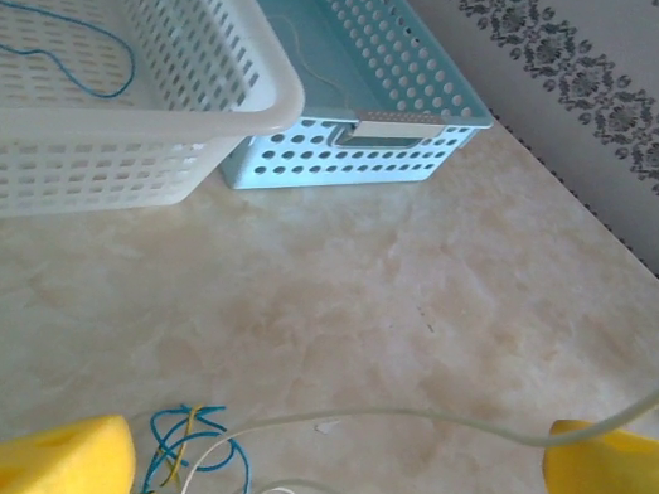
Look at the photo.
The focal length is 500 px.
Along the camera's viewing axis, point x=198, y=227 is 12.2 in out.
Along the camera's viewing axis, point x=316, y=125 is 12.0 in out.
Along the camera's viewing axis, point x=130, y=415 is 9.0 in out.
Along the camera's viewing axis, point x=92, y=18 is 14.6 in out.
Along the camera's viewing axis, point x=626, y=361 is 16.6 in out.
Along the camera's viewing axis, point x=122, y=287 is 10.5 in out.
